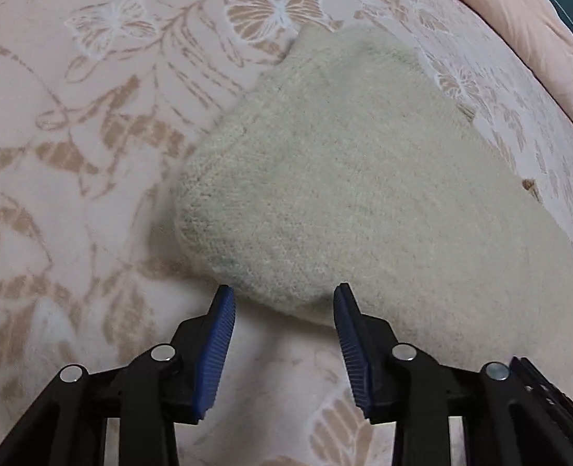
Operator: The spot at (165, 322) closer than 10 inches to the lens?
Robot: Yes
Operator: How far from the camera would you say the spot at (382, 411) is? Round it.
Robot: The estimated depth of the spot at (382, 411) from the camera is 3 inches.
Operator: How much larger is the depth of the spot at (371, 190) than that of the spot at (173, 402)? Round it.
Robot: The extra depth of the spot at (371, 190) over the spot at (173, 402) is 4 inches.
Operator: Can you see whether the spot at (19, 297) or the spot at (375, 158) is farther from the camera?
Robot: Comparing the spot at (375, 158) and the spot at (19, 297), the more distant object is the spot at (375, 158).
